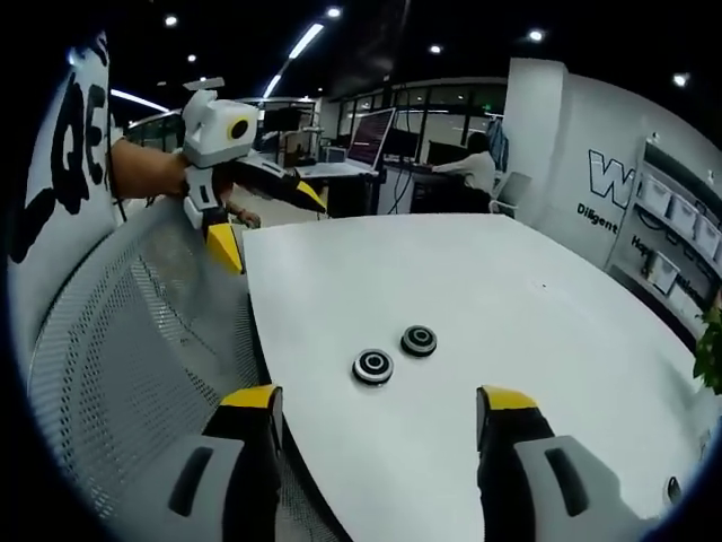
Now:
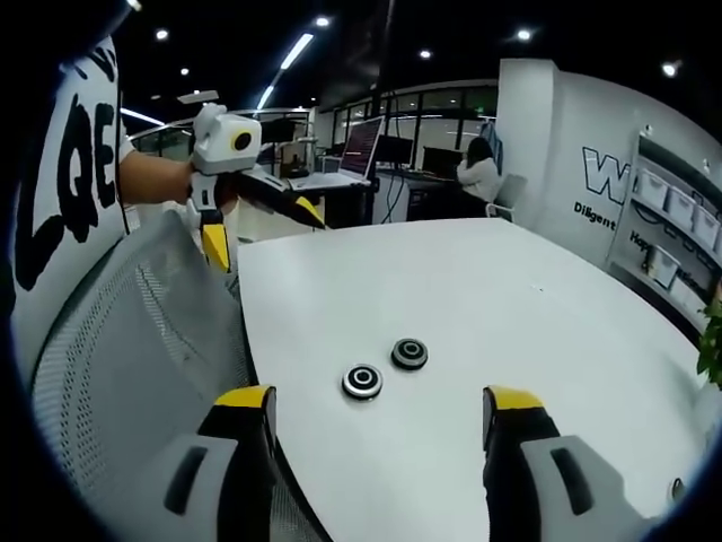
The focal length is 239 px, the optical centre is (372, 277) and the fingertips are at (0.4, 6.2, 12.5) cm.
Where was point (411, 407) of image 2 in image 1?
[420, 393]
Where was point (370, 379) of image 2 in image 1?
[381, 365]
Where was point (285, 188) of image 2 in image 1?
[285, 173]
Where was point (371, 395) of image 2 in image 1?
[381, 381]
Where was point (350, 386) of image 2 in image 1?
[361, 371]
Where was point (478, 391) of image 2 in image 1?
[474, 390]
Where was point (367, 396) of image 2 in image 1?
[377, 381]
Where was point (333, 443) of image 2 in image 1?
[343, 429]
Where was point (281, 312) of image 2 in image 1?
[288, 298]
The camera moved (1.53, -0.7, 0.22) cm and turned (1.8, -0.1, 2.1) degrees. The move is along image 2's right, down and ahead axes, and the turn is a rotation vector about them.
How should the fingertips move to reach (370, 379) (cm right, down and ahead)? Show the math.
In image 1: (381, 365)
Lens distortion: small
Without the rotation = (381, 365) rotated by (-1.8, 0.1, -2.1) degrees = (385, 373)
Disparity in x = 385 − 370 = 15 px
Pixels from centre = 385 − 372 = 13 px
Depth = (focal length × move right − pixels from centre × move ahead) ÷ disparity = (239 × 1.53 − 13 × 0.22) ÷ 15 = (365.67 − 2.86) ÷ 15 = 362.81 ÷ 15 = 24.2 cm
Right of the camera ≈ -0.2 cm
Down from the camera ≈ 11.1 cm
Offset = (right, down, depth) − fingertips = (-0.2, 11.1, 24.2) − (0.4, 6.2, 12.5) = (-0.6, 4.9, 11.7) cm
Between the fingers? no
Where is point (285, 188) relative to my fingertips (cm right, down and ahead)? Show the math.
In image 1: (285, 173)
Lens distortion: too large to triangulate
Depth ≈ 26.7 cm
Right of the camera ≈ -10.7 cm
Down from the camera ≈ -11.1 cm
Offset = (right, down, depth) − fingertips = (-10.7, -11.1, 26.7) − (0.4, 6.2, 12.5) = (-11.1, -17.3, 14.2) cm
Between the fingers? no
